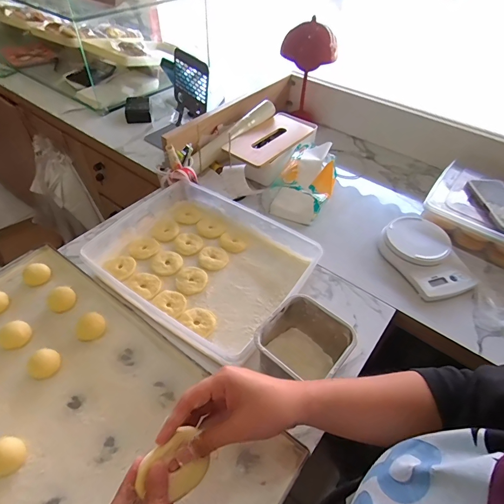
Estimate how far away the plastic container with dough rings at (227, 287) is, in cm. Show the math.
Opposite edges: (87, 243), (252, 355)
Actual size ~ 38.4 cm
Apparent size = sqrt((252 - 87)**2 + (355 - 243)**2) = 199 px
Focal length ~ 350 px
Depth = focal length * actual size / apparent size = 350 * 38.4 / 199 = 67.5 cm
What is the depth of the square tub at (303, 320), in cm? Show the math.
Opposite edges: (264, 323), (335, 373)
Actual size ~ 13.2 cm
Apparent size = sqrt((335 - 264)**2 + (373 - 323)**2) = 87 px
Depth = focal length * actual size / apparent size = 350 * 13.2 / 87 = 53.1 cm
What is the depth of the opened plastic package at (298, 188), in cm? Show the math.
Opposite edges: (331, 142), (277, 217)
Actual size ~ 21.3 cm
Apparent size = sqrt((331 - 277)**2 + (217 - 142)**2) = 92 px
Depth = focal length * actual size / apparent size = 350 * 21.3 / 92 = 81.0 cm
